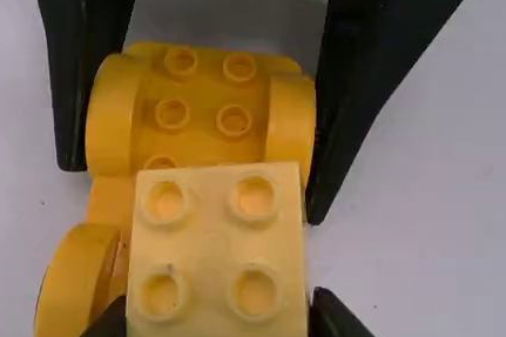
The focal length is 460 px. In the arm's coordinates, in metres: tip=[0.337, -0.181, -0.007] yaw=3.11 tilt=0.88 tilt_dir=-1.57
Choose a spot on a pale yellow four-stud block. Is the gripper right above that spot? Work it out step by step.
Pale yellow four-stud block: pixel (216, 244)
Spot straight below the gripper: (223, 316)
Gap right in the image ~ 0.000 m
Gap up in the image ~ 0.011 m
Image right, in the arm's axes = (cos(yaw), sin(yaw)) = (cos(3.11), sin(3.11)) = (-1.000, 0.032)
Image up, in the arm's axes = (-sin(yaw), cos(yaw)) = (-0.032, -1.000)
Move = gap right * image right + gap up * image up = 0.000 * (-1.000, 0.032) + 0.011 * (-0.032, -1.000) = (0.000, -0.011) m
Target = tip + move = (0.337, -0.181) + (0.000, -0.011) = (0.337, -0.192) m
Length of the move = sqrt(0.000**2 + (-0.011)**2) = 0.011 m
Lined up (within 0.02 m)? 0.011 < 0.02, so yes
